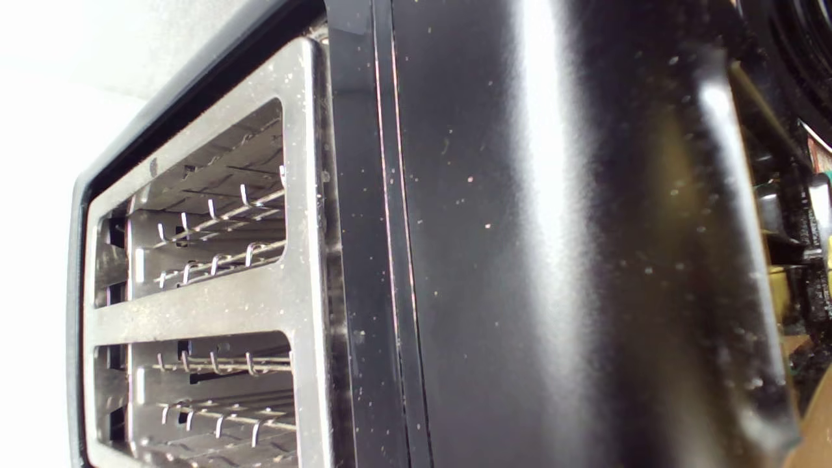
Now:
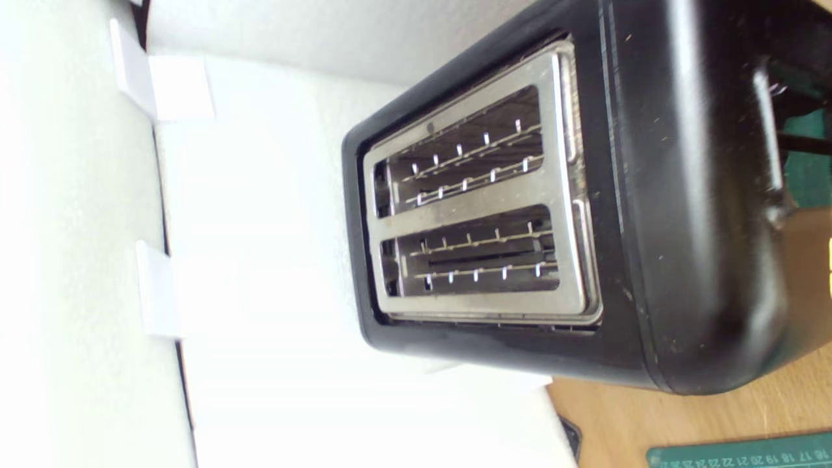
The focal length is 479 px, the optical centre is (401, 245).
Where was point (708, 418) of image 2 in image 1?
out of view
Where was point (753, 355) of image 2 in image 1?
out of view
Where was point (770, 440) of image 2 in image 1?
out of view
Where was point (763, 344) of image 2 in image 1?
out of view
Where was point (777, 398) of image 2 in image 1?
out of view
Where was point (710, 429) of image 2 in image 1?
out of view
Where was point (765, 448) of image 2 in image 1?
out of view
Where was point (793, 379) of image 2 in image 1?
out of view
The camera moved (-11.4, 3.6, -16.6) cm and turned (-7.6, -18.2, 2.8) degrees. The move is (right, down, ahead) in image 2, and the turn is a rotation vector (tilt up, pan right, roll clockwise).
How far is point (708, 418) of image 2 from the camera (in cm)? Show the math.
Match in image 1: out of view, so can't triangulate
Depth ≈ 43.3 cm
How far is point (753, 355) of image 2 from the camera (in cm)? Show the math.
Match in image 1: out of view, so can't triangulate
Depth ≈ 21.3 cm
